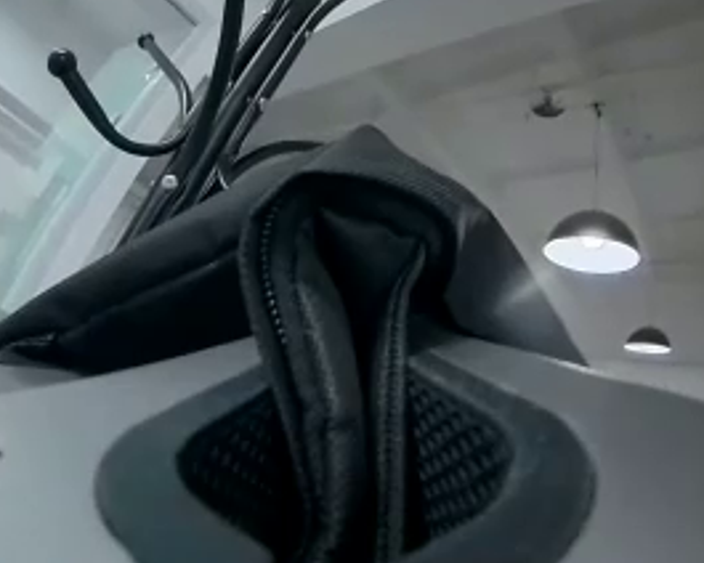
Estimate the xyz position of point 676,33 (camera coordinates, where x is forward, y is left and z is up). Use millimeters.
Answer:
(1694, -2007, 1314)

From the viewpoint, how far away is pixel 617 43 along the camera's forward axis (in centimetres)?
192.9

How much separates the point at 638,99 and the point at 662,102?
18.1cm

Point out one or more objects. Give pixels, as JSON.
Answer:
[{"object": "bag", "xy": [328, 250]}]

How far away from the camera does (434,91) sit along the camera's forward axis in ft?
9.33

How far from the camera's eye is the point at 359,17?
93.8 cm

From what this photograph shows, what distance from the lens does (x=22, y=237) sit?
1385 mm

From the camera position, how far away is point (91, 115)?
24.3 centimetres

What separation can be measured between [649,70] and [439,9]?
219.1cm

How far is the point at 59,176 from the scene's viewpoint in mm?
1461

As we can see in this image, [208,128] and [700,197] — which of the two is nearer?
[208,128]

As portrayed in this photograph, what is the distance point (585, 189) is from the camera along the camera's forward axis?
3.32m

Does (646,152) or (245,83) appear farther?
(646,152)

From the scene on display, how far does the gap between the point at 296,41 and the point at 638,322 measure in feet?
17.91

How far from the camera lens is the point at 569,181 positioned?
3.29 meters

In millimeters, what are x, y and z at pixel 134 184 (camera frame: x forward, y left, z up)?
(1486, 881, 340)

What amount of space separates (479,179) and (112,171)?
3237mm

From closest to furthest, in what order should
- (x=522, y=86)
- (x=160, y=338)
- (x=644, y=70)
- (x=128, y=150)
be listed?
(x=160, y=338)
(x=128, y=150)
(x=644, y=70)
(x=522, y=86)
